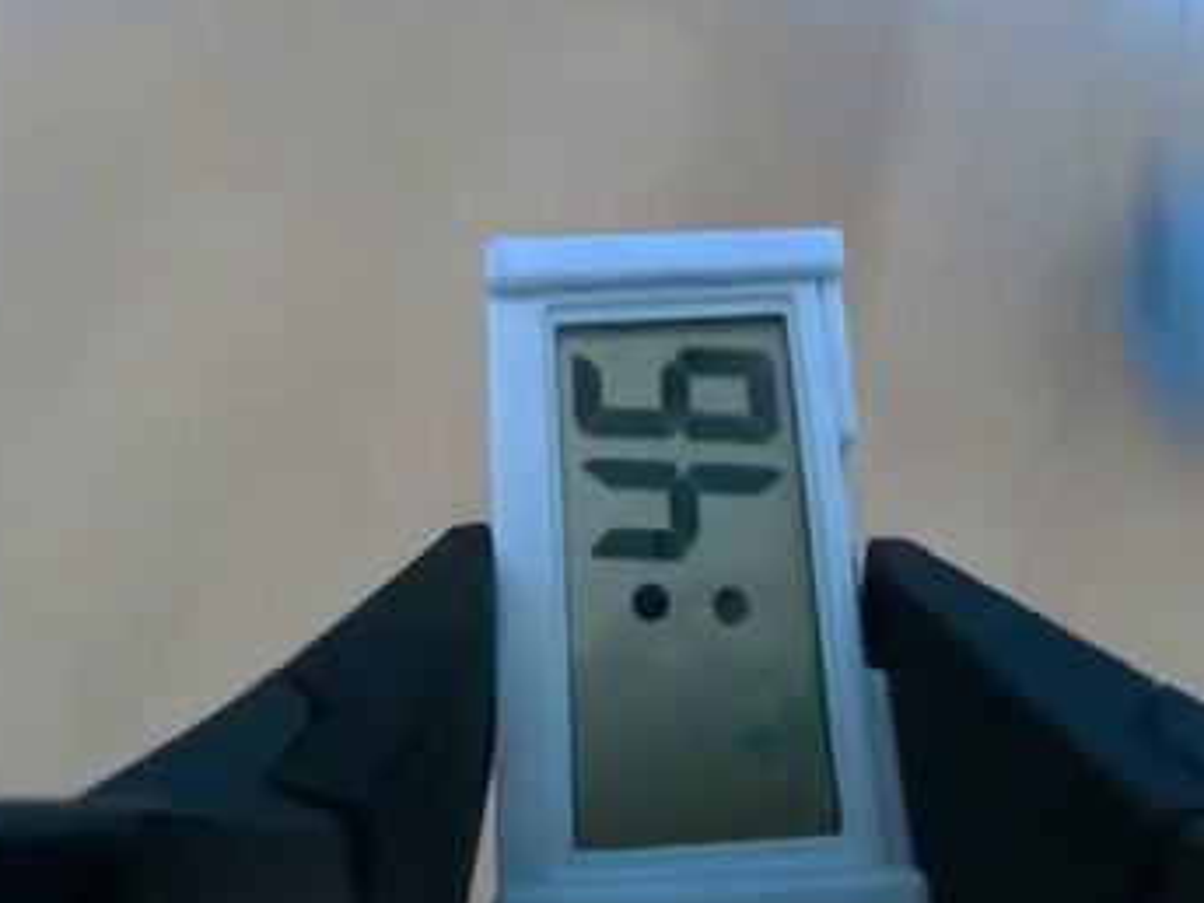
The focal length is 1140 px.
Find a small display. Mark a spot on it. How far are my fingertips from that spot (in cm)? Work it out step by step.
Where the fingertips would meet: pixel (679, 584), depth ≈ 11.0 cm
Small display: pixel (698, 705), depth ≈ 9.5 cm
Ahead = object depth − fingertip depth = 9.5 − 11.0 = -1.5 cm
Right of the fingertips ≈ 0.0 cm
Down from the fingertips ≈ 0.8 cm
Distance = √(ahead² + right² + down²) = √((-1.5)² + 0.0² + 0.8²) = 1.7 cm
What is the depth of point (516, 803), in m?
0.09
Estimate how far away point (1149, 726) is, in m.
0.07
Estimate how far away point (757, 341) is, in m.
0.10
